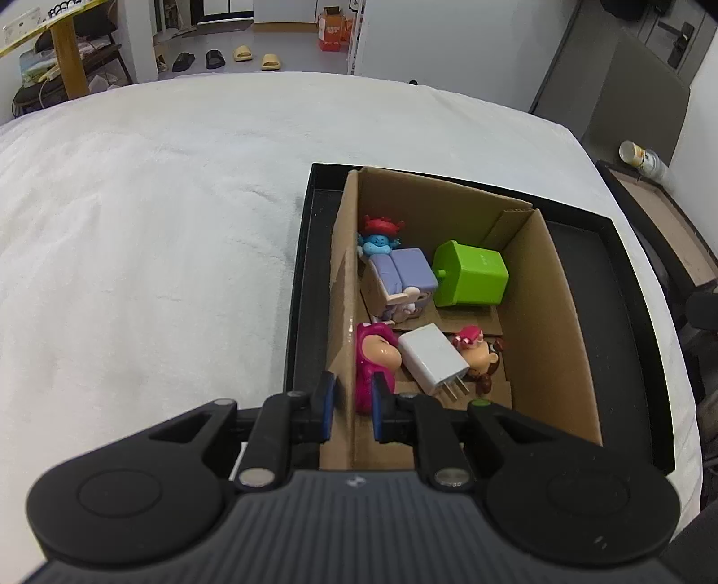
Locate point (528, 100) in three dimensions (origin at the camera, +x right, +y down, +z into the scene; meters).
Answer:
(0.950, -1.083, 1.414)

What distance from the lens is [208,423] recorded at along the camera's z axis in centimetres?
7.9

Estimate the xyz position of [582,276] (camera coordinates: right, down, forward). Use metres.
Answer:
(0.289, -0.028, 0.354)

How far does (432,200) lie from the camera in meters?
0.237

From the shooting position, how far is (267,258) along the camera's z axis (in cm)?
30.6

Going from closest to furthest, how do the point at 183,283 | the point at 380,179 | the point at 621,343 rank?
1. the point at 380,179
2. the point at 183,283
3. the point at 621,343

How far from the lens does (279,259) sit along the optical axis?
306 millimetres

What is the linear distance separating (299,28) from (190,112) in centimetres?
241.7

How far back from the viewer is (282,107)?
468 mm

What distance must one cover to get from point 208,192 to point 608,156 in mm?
960

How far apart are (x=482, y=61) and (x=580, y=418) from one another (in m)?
1.743

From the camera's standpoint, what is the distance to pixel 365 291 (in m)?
0.260

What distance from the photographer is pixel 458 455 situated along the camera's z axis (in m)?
0.066

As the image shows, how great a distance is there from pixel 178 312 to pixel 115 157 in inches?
12.92

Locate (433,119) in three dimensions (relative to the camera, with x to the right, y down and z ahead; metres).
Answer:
(0.133, -0.305, 0.502)

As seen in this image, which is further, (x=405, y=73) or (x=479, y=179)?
(x=405, y=73)

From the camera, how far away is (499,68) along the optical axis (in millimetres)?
1285

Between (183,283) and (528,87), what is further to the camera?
(528,87)

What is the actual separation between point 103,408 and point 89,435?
29 mm

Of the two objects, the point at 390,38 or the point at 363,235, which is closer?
the point at 363,235

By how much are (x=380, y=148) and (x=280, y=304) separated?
10.94 inches

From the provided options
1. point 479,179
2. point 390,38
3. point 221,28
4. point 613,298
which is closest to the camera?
point 613,298

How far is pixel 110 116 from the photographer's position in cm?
44.0
